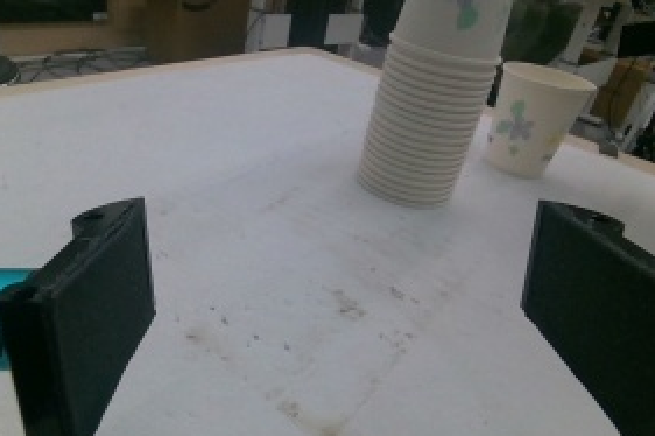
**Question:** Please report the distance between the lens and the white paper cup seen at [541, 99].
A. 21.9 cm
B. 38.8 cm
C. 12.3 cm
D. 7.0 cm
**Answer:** B.

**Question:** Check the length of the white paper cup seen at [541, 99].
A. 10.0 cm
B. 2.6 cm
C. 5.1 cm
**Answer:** A.

